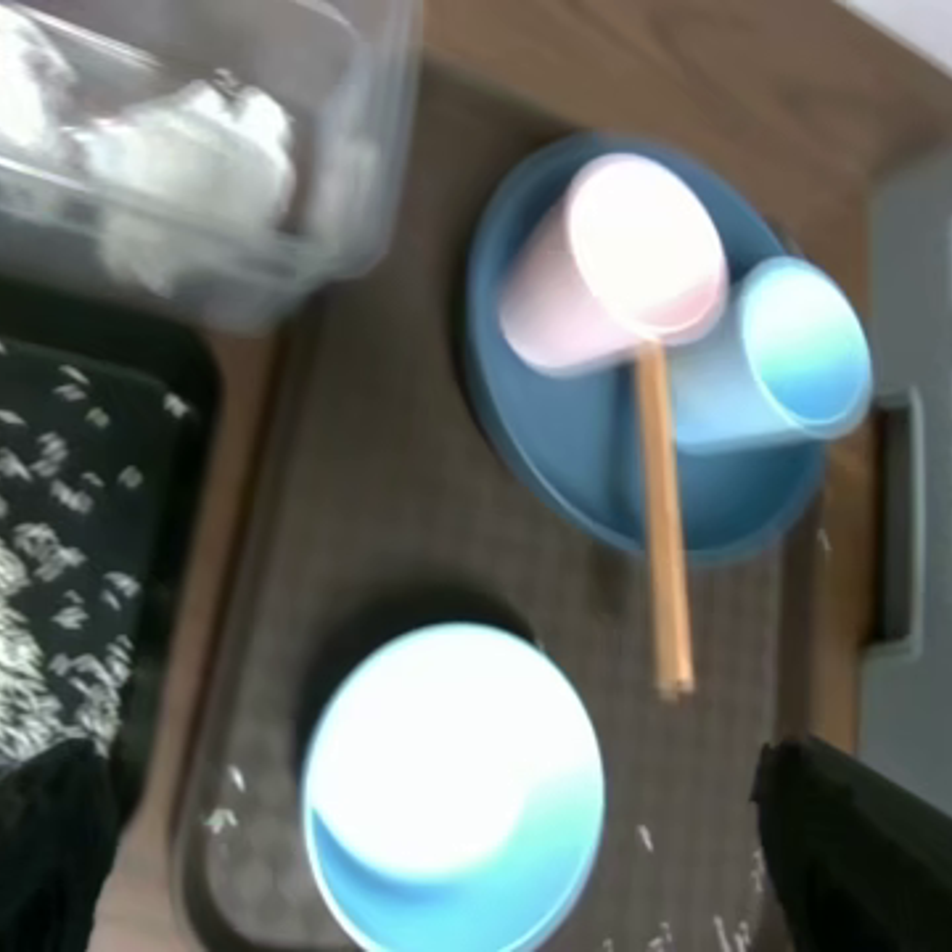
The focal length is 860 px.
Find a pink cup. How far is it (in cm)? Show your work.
Location: (620, 276)
Edges: (502, 291), (715, 228)
Size in pixels = sqrt((715 - 502)**2 + (291 - 228)**2) = 222 px
True size ~ 9.3 cm
Depth = focal length * true size / size in pixels = 860 * 9.3 / 222 = 36.0 cm
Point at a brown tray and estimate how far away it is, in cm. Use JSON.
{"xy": [403, 538], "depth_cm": 37.3}
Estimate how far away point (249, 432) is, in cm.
35.5
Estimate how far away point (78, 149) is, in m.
0.32
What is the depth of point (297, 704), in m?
0.34
